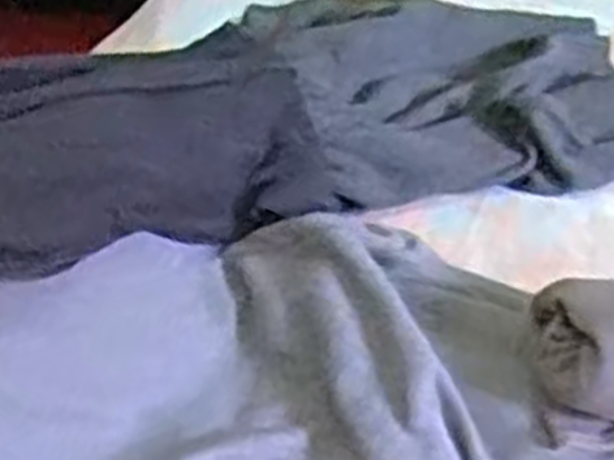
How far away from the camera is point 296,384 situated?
72.9 cm

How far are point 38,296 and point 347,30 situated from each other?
1.546 feet

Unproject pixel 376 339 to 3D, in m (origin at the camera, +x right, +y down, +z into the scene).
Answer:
(0.045, 0.071, 0.715)

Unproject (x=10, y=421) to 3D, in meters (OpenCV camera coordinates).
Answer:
(-0.187, 0.121, 0.676)

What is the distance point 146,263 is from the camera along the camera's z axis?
0.78 m

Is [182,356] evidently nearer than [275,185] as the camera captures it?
Yes

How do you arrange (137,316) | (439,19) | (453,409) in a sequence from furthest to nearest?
(439,19) > (137,316) > (453,409)

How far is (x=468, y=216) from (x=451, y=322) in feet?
0.60

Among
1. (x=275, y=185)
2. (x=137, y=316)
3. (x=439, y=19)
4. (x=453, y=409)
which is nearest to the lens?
(x=453, y=409)

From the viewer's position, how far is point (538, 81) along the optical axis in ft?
3.33

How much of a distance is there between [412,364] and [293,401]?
86 millimetres

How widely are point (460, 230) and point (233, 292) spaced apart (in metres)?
0.21

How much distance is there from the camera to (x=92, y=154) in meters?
0.78

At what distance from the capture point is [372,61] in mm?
1049

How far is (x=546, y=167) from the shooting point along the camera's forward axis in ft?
3.09

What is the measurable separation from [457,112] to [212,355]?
0.35 m

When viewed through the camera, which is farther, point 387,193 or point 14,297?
point 387,193

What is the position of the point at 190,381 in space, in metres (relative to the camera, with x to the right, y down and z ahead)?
(-0.081, 0.105, 0.752)

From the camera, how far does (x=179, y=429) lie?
0.72m

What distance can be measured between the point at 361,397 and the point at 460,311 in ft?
0.34

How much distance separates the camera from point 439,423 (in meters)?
0.68

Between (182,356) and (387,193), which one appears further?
(387,193)

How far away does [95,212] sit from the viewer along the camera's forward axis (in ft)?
2.52
